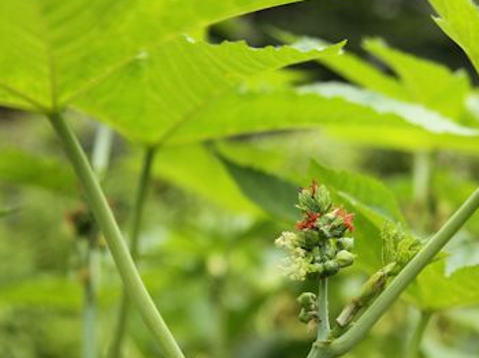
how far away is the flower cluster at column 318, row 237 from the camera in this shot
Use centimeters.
83.0
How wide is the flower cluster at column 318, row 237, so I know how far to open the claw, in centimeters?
4.2
